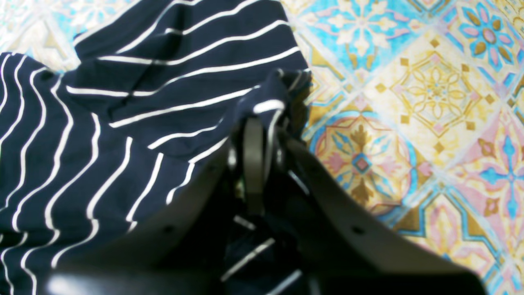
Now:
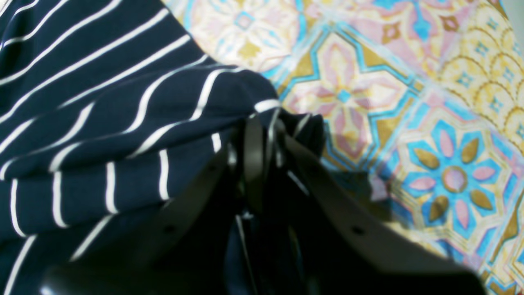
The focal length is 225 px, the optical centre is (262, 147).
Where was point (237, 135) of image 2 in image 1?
on the gripper
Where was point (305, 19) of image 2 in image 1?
[419, 175]
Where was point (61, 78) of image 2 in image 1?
hidden
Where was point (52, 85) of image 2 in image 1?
hidden
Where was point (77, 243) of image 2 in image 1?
out of view
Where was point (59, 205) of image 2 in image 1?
out of view
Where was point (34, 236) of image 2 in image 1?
out of view
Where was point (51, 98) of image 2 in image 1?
hidden
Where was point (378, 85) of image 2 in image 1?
[477, 256]
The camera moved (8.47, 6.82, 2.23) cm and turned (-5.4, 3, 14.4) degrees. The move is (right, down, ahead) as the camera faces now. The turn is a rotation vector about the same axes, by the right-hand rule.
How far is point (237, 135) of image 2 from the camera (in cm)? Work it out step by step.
Same point in image 1: it moves with the camera, so can't triangulate
Depth by eye ≈ 10.1 cm
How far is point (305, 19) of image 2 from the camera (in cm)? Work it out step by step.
Same point in image 1: (419, 175)
Lens distortion: small
Corrected for the turn = (419, 175) rotated by (5.4, -3, -14.4) degrees = (402, 116)
Shift in x = 402 - 305 = 97 px
Pixels from centre = 402 - 262 = 140 px
Depth = (focal length × move right - pixels from centre × move ahead) / shift = (225 × 8.47 - 140 × 2.23) / 97 = (1905.75 - 312.2) / 97 = 1593.55 / 97 = 16.4 cm
